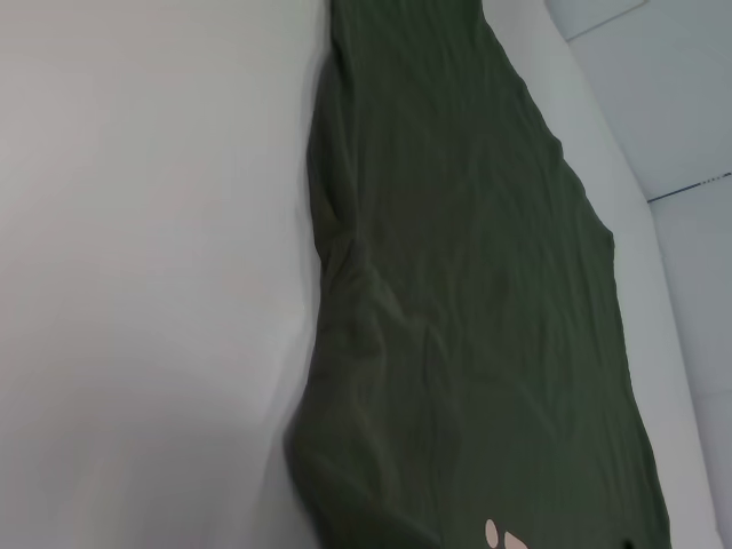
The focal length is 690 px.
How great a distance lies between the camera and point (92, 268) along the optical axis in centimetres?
19.6

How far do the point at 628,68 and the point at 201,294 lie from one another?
94.7 centimetres

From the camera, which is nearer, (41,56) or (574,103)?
(41,56)

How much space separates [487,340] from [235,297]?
8.47 inches

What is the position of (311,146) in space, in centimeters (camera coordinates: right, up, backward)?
(-2.1, 6.0, -31.7)

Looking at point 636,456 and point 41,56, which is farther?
point 636,456

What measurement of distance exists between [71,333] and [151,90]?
9.5 centimetres

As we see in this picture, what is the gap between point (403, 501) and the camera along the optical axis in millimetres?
283

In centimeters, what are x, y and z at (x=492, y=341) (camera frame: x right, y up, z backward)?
(8.1, -3.8, -42.3)

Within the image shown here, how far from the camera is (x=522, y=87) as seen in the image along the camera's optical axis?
67.8 centimetres

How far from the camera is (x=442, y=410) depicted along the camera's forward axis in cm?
32.8

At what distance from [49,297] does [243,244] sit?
0.084 meters

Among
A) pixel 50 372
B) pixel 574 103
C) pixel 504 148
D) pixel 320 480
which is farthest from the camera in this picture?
pixel 574 103

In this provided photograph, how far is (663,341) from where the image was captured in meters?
0.948

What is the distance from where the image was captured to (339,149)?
12.46 inches

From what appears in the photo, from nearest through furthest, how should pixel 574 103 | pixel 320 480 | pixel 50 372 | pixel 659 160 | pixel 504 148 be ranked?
pixel 50 372
pixel 320 480
pixel 504 148
pixel 574 103
pixel 659 160

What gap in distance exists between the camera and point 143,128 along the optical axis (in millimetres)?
229

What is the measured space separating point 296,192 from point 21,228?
13.3 centimetres

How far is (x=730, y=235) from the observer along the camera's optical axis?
109.7 centimetres

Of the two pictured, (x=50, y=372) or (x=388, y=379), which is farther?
(x=388, y=379)

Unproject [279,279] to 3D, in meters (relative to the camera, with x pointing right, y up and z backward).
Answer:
(-0.030, 0.000, -0.267)

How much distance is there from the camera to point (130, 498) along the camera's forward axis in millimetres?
184

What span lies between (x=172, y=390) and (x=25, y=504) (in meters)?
0.054
